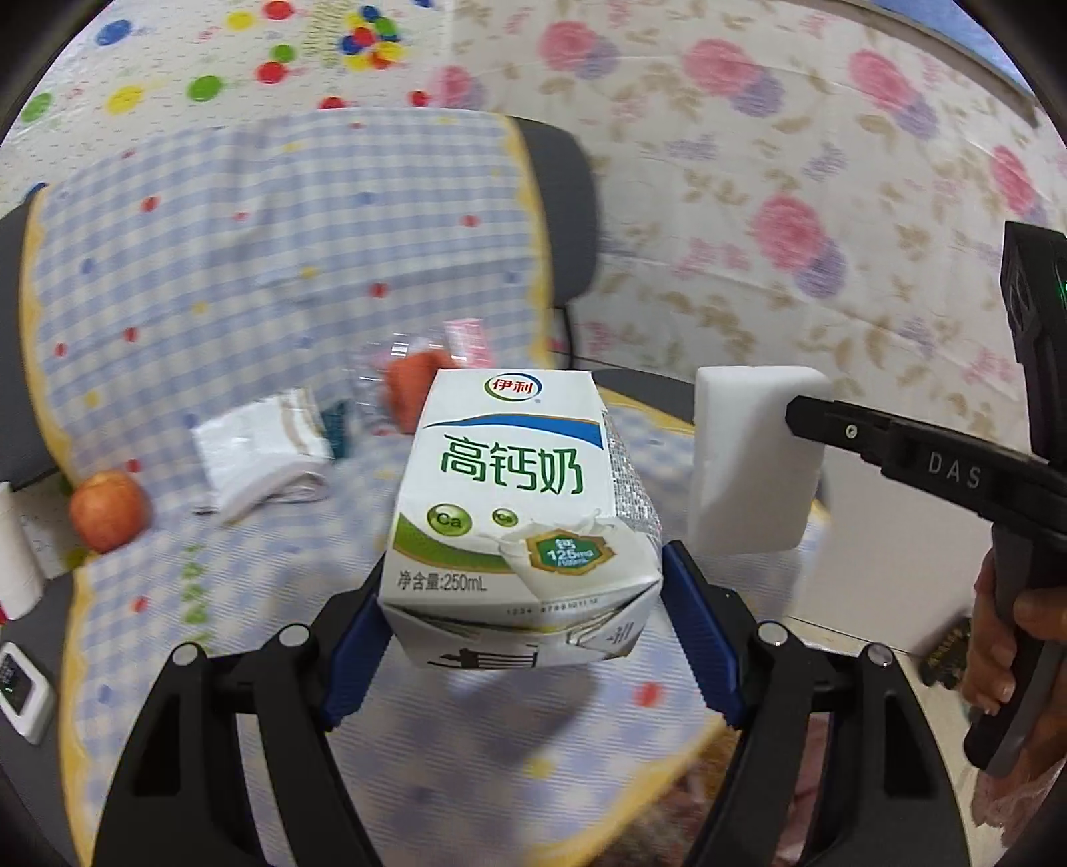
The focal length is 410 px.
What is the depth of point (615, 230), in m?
0.566
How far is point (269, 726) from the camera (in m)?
0.045
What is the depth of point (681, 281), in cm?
55.3
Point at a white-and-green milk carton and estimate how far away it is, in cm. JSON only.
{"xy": [524, 549], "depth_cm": 9.9}
